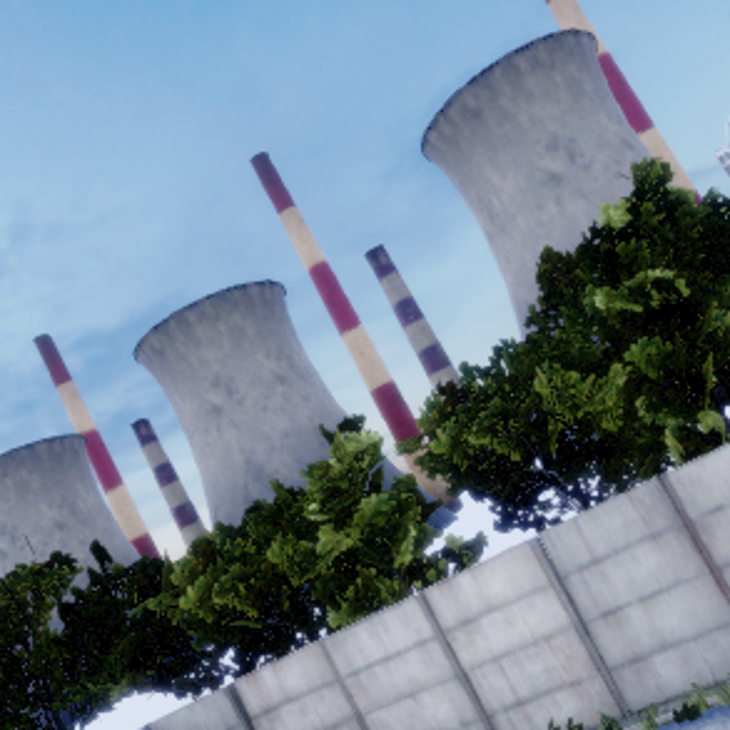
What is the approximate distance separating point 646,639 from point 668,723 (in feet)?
5.05

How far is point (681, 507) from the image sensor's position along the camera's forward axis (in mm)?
14073

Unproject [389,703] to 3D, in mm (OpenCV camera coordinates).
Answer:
(568, 7302, 16801)

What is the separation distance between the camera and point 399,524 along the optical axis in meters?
18.2

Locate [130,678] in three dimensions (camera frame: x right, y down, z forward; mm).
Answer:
(-7975, 10858, 27415)

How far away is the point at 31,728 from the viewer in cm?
2832

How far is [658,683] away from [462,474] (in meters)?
6.87

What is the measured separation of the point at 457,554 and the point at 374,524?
2.15m

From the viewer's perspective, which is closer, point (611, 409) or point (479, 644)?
point (479, 644)

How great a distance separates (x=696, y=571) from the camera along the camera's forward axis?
45.9 ft

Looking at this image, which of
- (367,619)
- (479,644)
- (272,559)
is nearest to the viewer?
(479,644)

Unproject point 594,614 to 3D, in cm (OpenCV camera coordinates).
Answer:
(441, 480, 1487)

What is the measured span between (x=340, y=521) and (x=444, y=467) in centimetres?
422

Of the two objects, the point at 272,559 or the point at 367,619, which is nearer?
the point at 367,619

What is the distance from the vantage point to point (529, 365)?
66.3ft

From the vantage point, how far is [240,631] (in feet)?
68.2

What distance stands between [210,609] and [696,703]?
12.4m

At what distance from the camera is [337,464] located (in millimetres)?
20099

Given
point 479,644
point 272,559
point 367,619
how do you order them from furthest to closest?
point 272,559 > point 367,619 > point 479,644

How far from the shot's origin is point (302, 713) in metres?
17.9

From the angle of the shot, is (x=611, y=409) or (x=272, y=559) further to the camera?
(x=272, y=559)

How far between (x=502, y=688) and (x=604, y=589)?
9.88 feet

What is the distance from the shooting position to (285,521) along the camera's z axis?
22983mm
